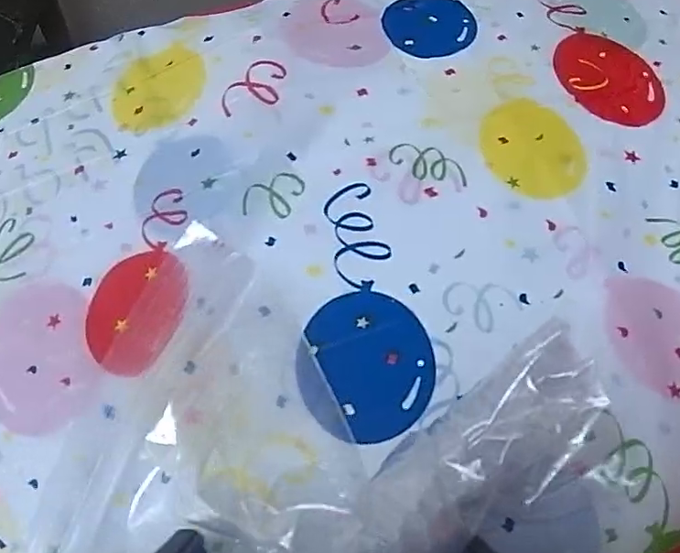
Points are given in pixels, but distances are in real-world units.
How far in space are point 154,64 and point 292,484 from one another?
7.01 inches

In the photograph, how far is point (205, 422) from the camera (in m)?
0.178

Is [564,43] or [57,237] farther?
[564,43]

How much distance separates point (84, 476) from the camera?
172 millimetres

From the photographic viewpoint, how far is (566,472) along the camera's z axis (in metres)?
0.161

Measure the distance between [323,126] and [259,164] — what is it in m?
0.026

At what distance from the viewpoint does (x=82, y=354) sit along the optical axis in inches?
7.58

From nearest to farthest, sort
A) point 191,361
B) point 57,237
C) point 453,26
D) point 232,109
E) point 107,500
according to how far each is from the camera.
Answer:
point 107,500, point 191,361, point 57,237, point 232,109, point 453,26

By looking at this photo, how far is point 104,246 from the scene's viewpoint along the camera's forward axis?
0.213m

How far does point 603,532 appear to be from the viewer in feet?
0.510

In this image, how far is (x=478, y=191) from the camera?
214mm

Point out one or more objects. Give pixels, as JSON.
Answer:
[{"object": "thin crinkled transparent plastic bag", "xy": [345, 496]}]

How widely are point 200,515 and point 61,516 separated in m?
0.041

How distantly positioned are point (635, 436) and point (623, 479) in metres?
0.013

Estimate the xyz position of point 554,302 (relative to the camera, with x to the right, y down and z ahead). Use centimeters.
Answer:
(6.2, 0.6, 19.1)

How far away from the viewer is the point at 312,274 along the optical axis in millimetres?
201

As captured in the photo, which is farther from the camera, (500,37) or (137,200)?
(500,37)

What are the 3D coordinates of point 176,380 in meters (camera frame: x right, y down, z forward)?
(-0.046, 0.028, 0.185)
